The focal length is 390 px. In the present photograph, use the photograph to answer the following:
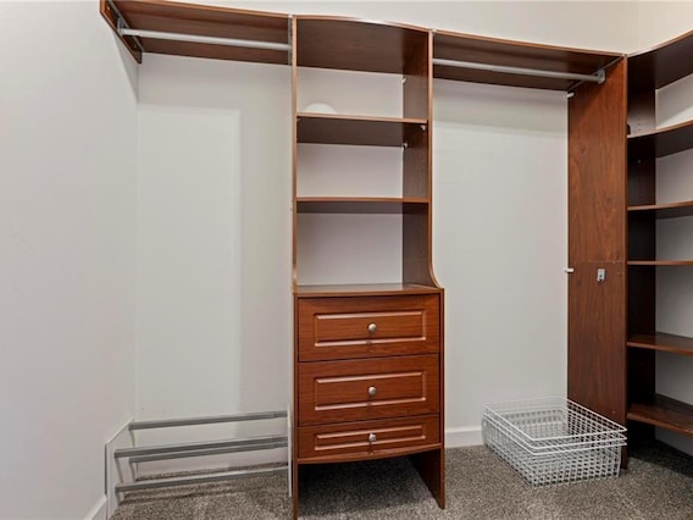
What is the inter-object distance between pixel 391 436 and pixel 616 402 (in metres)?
1.17

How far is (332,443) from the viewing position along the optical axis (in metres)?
1.50

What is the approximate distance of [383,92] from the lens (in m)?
2.01

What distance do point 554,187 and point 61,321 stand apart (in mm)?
2349

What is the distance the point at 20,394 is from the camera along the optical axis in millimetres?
1026

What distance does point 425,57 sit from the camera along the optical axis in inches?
66.2

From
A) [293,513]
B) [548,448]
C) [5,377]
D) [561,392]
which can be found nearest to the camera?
[5,377]

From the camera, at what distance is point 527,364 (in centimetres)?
219

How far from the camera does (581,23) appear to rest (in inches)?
88.1

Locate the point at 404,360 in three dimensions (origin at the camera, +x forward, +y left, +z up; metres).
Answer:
(1.56, -0.23, -0.40)

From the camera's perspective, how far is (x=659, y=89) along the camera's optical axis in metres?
2.10

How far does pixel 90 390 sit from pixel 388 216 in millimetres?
1448

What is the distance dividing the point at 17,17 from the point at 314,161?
45.6 inches

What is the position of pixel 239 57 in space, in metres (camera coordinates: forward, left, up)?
(1.87, 0.51, 0.96)

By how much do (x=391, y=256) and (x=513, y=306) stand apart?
0.76 meters

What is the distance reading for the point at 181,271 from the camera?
1.86 meters

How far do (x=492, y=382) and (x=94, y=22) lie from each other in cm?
241

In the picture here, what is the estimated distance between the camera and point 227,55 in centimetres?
184

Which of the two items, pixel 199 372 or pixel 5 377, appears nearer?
pixel 5 377

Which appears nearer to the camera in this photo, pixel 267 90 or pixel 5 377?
pixel 5 377

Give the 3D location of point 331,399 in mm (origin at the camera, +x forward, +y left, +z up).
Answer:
(1501, 59, -534)

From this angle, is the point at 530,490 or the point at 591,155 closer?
the point at 530,490

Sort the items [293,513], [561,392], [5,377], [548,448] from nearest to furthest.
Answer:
[5,377], [293,513], [548,448], [561,392]
